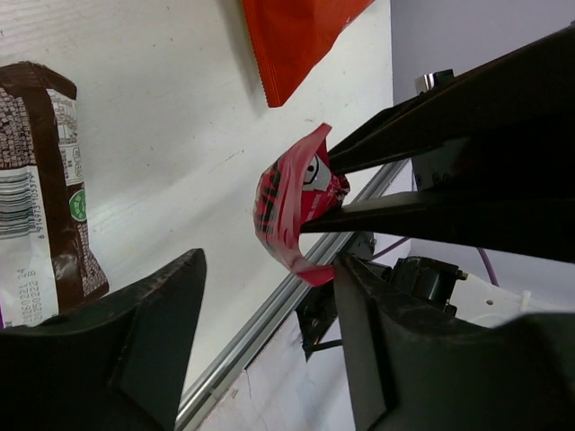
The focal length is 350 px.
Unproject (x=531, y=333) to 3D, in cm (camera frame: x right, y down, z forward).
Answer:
(2.5, 1.1, 3.4)

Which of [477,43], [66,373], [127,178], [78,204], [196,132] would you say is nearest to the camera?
[66,373]

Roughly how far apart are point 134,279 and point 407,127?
191 mm

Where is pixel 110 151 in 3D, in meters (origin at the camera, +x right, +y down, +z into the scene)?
(-0.099, -0.039, 0.203)

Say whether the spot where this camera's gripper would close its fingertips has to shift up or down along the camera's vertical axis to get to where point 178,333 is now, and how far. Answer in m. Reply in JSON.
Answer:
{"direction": "down", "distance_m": 0.019}

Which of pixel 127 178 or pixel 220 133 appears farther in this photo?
pixel 220 133

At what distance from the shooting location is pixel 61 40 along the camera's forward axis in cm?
17.3

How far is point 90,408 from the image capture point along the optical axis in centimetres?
6.5

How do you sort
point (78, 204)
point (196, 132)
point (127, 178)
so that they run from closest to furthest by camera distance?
1. point (78, 204)
2. point (127, 178)
3. point (196, 132)

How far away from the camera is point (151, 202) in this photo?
0.759ft

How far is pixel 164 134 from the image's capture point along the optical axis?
9.05 inches

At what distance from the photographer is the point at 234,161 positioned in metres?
0.287

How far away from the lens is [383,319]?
7.7 centimetres

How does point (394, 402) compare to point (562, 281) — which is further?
point (562, 281)

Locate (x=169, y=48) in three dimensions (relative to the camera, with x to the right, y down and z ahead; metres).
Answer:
(-0.070, -0.108, 0.221)

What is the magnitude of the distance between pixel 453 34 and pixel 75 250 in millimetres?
549

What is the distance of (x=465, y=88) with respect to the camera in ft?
0.373

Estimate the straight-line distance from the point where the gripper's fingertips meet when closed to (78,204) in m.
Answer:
0.103

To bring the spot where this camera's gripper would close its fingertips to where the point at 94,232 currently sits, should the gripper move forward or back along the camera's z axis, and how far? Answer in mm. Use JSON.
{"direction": "forward", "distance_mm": 55}

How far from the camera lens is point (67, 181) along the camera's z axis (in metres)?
0.168

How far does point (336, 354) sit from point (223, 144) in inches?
16.53

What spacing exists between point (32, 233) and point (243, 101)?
0.587 feet

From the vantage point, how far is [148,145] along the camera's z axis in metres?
0.222

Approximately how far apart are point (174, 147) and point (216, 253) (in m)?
0.096

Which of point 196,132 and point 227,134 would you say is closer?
point 196,132

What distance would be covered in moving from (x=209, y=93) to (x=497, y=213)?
20.4 centimetres

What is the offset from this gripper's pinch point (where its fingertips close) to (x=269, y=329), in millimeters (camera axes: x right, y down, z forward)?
(-6, 102, 229)
